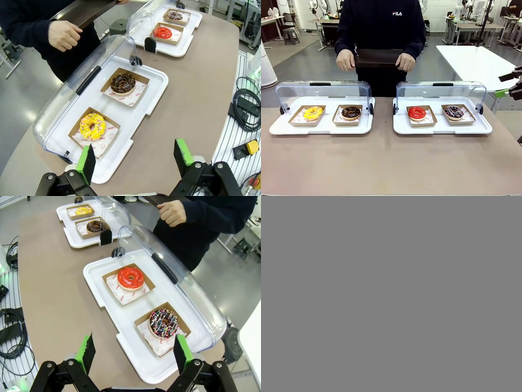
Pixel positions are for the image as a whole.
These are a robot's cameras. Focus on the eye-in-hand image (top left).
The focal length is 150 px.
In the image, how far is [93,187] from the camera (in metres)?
0.406

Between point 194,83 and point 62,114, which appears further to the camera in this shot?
point 194,83

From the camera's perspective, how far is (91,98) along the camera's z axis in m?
0.564

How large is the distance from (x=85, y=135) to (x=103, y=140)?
0.060 meters

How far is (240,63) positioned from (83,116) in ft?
3.066

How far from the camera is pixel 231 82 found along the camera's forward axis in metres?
0.516

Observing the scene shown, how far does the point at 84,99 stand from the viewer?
1.862 ft

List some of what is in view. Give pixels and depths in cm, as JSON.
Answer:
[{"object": "yellow donut", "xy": [93, 127], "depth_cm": 49.2}, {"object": "chocolate donut", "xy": [122, 82], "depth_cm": 54.1}]

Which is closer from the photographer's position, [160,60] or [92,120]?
[92,120]

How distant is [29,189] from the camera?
1.189 m

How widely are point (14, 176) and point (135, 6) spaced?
139.46 inches

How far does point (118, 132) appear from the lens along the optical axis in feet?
1.588

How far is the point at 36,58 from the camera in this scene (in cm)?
235.0

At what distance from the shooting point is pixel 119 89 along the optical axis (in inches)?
20.84

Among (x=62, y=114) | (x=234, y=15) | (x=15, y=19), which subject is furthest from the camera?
(x=234, y=15)

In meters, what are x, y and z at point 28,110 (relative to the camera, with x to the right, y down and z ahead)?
(-1.477, 0.146, 1.795)

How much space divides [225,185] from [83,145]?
18.36 inches

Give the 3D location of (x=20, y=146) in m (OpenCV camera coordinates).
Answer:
(-1.425, 0.600, 1.468)
